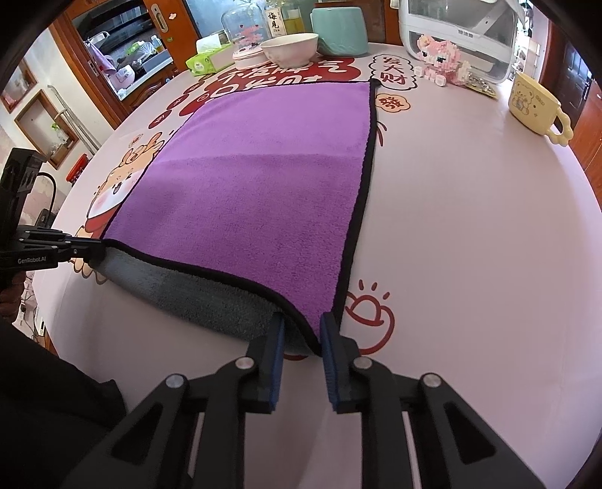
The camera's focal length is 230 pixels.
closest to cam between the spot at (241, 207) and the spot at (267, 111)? The spot at (241, 207).
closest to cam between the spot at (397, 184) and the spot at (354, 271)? The spot at (354, 271).
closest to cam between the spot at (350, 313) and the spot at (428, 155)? The spot at (350, 313).
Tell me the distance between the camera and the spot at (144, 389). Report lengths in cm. ~13.6 centimetres.
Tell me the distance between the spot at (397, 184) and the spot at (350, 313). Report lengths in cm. ~11.3 centimetres.
